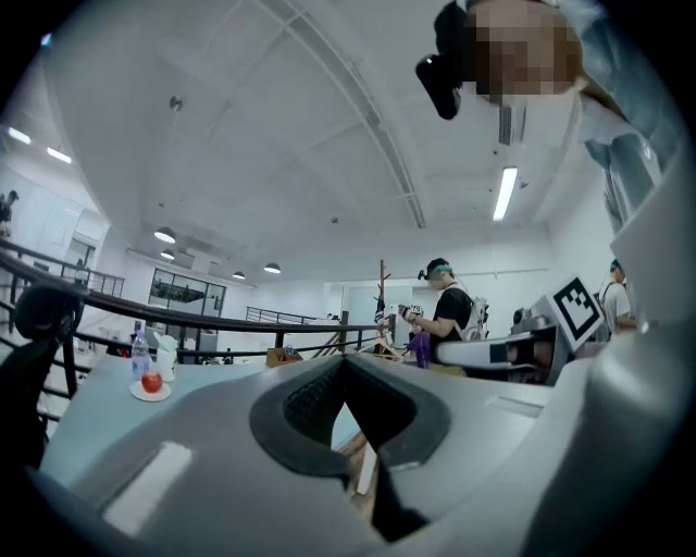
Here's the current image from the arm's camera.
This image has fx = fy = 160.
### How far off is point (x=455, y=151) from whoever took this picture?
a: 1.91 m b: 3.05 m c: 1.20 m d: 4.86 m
a

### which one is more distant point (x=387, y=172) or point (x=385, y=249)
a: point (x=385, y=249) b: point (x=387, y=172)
a

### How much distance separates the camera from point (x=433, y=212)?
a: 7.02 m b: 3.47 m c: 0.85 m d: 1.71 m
b

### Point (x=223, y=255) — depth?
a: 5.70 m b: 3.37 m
a

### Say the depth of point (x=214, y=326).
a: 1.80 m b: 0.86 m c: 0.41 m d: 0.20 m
b

